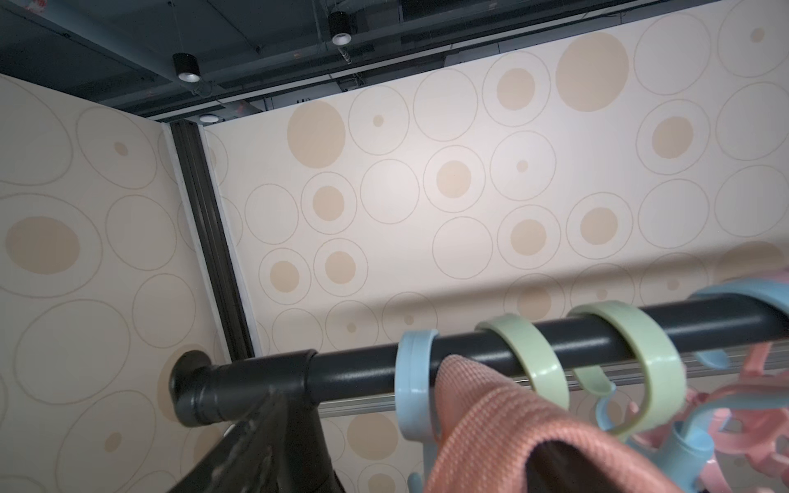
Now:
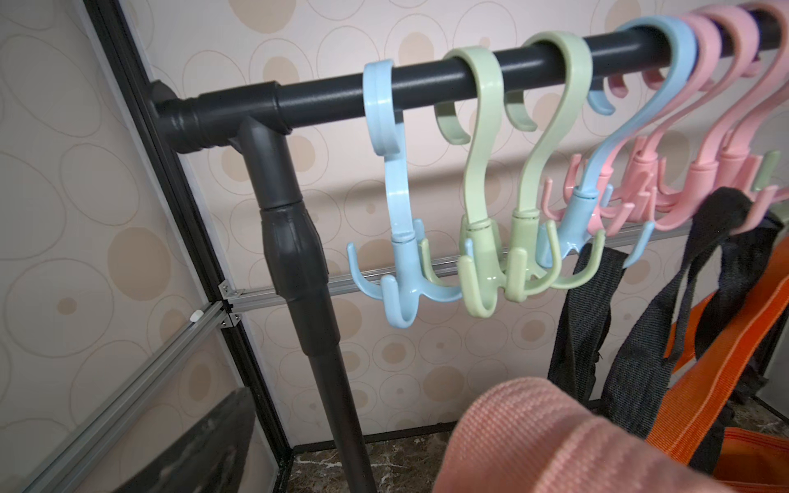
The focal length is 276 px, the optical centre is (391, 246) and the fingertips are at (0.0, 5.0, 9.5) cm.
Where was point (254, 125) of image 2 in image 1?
[278, 402]
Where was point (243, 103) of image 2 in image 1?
[269, 378]
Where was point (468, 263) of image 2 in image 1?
out of view
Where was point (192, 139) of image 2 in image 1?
[206, 416]
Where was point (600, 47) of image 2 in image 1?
[679, 322]
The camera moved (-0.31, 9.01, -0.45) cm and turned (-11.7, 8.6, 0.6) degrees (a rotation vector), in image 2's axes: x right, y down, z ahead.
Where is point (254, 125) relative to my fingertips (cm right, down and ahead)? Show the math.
In image 1: (278, 402)
Lens distortion: small
Corrected for the turn = (278, 402) rotated by (11.7, -8.6, -0.6) degrees = (241, 344)
Parallax in y = 344 - 125 = 219 px
Pixels from centre = 344 - 246 = 98 px
Depth = (focal length * move down - pixels from centre * move ahead) / parallax = (276 * 9.01 - 98 * (-0.45)) / 219 = (2486.76 - (-44.1)) / 219 = 2530.86 / 219 = 11.6 cm
Right of the camera ≈ -5.7 cm
Down from the camera ≈ -4.7 cm
Offset = (right, down, depth) - fingertips = (-5.7, -4.7, 11.6) - (0.0, 5.0, 9.5) = (-5.7, -9.7, 2.1) cm
Between the fingers? no
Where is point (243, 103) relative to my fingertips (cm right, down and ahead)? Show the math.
In image 1: (269, 378)
Lens distortion: small
Corrected for the turn = (269, 378) rotated by (11.7, -8.6, -0.6) degrees = (228, 323)
Parallax in y = 323 - 103 = 220 px
Pixels from centre = 323 - 246 = 77 px
Depth = (focal length * move down - pixels from centre * move ahead) / parallax = (276 * 9.01 - 77 * (-0.45)) / 220 = (2486.76 - (-34.65)) / 220 = 2521.41 / 220 = 11.5 cm
Right of the camera ≈ -6.2 cm
Down from the camera ≈ -5.6 cm
Offset = (right, down, depth) - fingertips = (-6.2, -5.6, 11.5) - (0.0, 5.0, 9.5) = (-6.2, -10.6, 2.0) cm
Between the fingers? no
